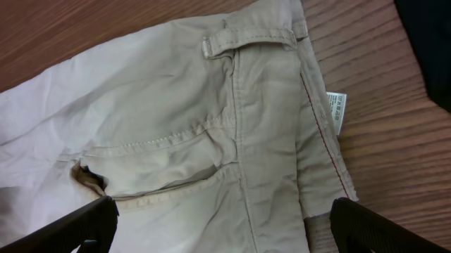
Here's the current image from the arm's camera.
the white label left/right of gripper: right
gripper approach offset of the white label (mm): 116
